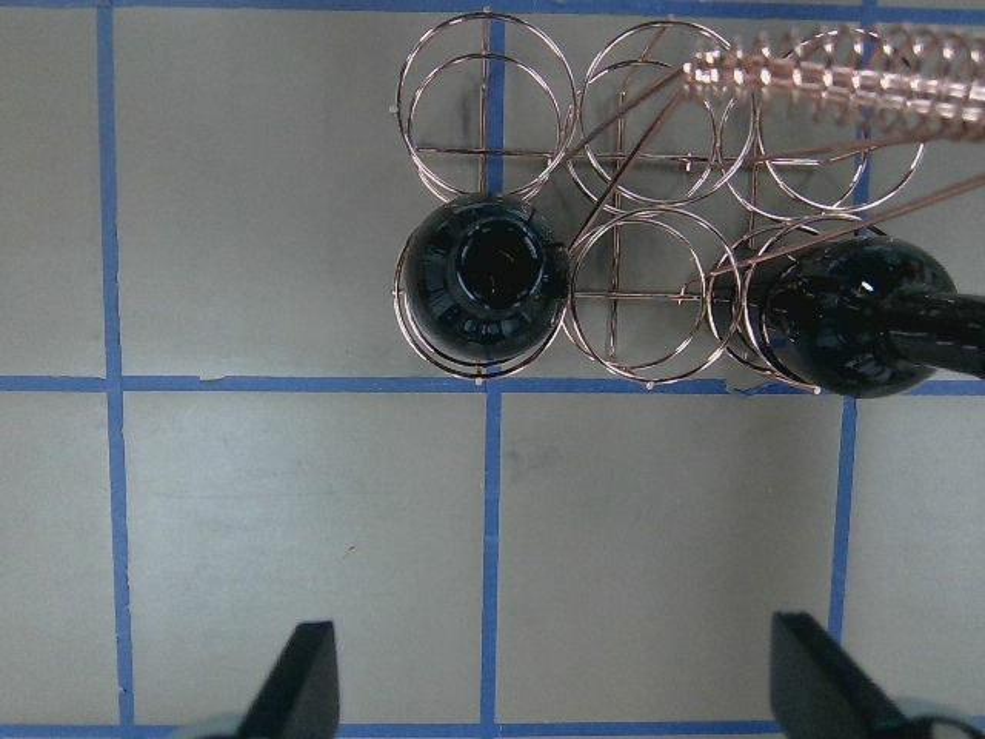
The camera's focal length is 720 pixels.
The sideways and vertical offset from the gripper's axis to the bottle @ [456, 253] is 3 centimetres left and 9 centimetres up.
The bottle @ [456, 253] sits 16 centimetres from the gripper's fingertips.
